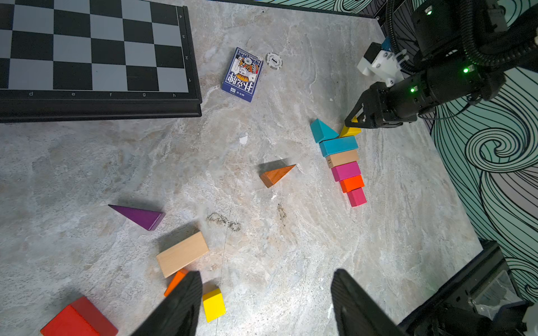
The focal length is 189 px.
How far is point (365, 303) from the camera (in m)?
0.070
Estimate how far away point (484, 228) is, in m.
0.531
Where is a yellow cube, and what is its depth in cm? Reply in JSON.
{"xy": [214, 304], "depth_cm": 24.5}
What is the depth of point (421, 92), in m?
0.288
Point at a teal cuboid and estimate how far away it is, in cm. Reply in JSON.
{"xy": [340, 145], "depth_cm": 40.0}
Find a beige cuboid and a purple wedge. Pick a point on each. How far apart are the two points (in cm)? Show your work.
Beige cuboid: at (181, 254), depth ~ 24.3 cm
Purple wedge: at (139, 217), depth ~ 23.9 cm
Gap in the image plane ~ 6.9 cm
Depth gap = 24.3 - 23.9 = 0.4 cm
Straight-line distance = sqrt(gap in the image plane**2 + depth gap**2) = sqrt(6.9**2 + 0.4**2) = 6.9 cm
